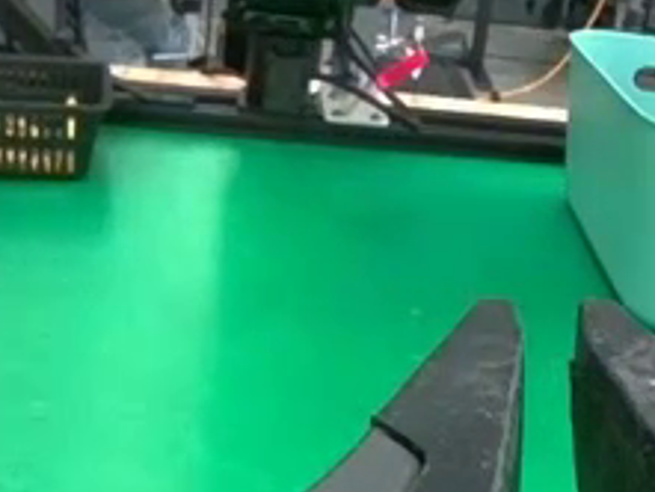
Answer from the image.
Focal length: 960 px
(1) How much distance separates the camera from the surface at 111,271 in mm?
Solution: About 533 millimeters
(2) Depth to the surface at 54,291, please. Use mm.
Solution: About 509 millimeters
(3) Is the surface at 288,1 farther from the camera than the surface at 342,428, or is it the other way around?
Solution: The surface at 288,1
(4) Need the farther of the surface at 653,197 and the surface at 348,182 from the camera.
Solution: The surface at 348,182
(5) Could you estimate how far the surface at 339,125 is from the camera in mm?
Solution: About 772 millimeters
